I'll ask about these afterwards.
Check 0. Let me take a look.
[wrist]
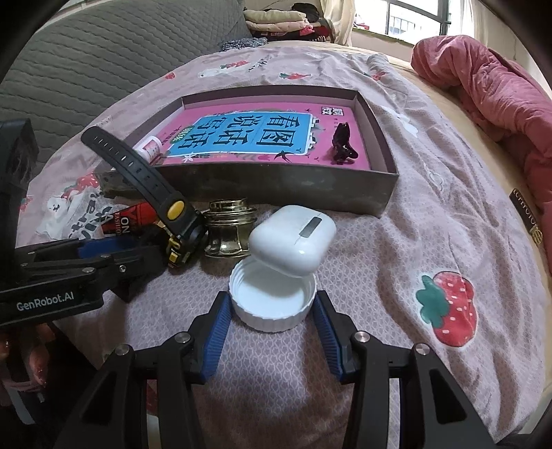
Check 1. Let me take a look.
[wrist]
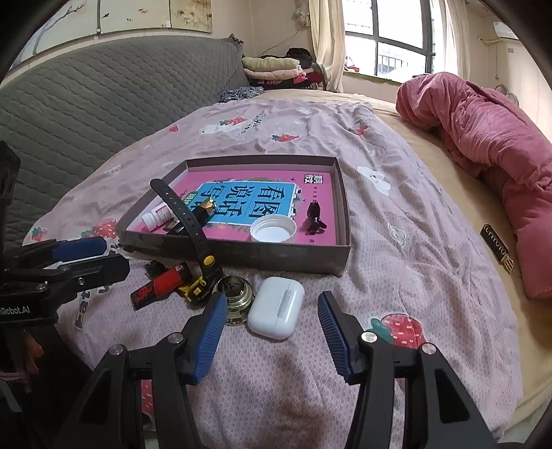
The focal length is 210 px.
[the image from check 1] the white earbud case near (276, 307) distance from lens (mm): 179
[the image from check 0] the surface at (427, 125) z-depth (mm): 241
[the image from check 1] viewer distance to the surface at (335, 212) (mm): 271
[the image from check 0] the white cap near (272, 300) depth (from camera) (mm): 119
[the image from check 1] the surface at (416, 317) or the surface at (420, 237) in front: surface at (416, 317)
